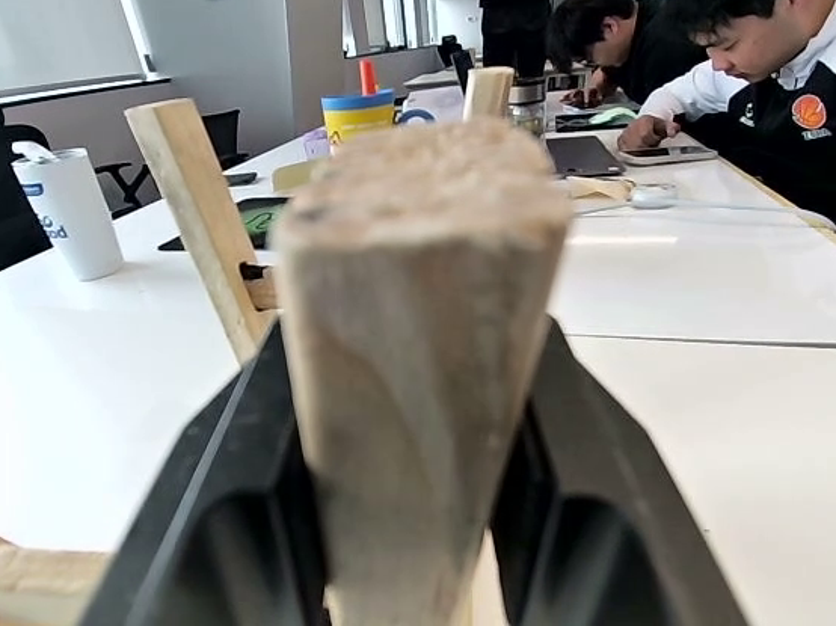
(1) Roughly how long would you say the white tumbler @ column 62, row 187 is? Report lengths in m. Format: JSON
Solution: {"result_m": 0.163}
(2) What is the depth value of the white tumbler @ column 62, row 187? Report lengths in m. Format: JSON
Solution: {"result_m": 0.596}
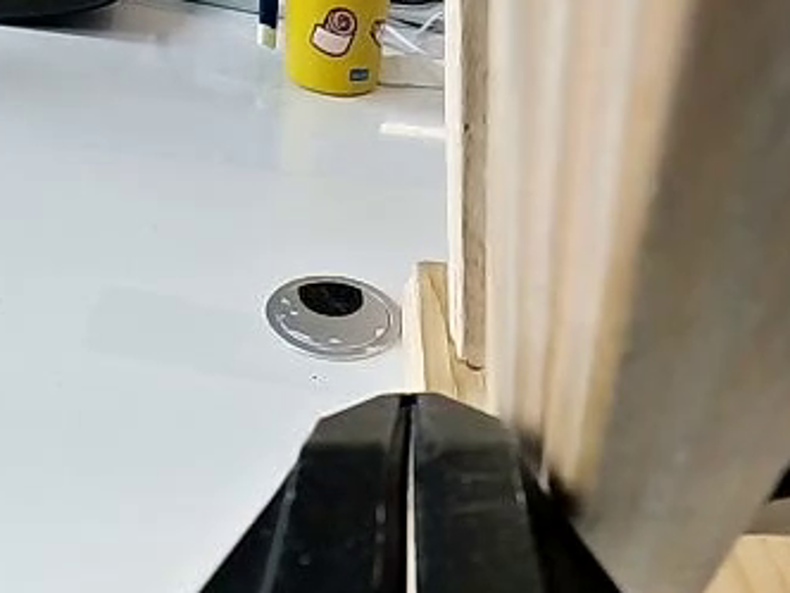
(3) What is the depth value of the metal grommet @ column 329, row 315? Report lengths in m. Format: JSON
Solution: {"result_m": 0.306}
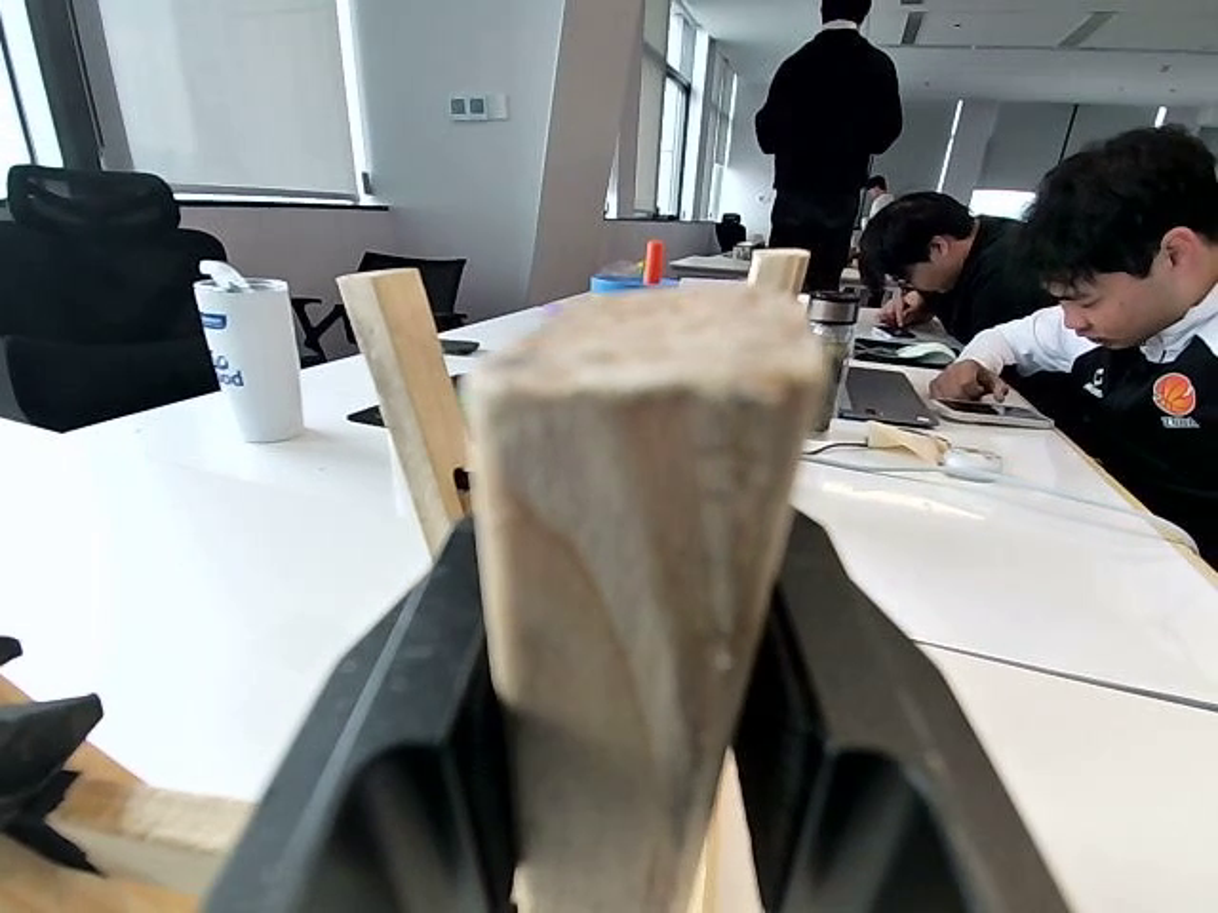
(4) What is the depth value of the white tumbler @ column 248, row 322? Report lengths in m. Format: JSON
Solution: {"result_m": 0.604}
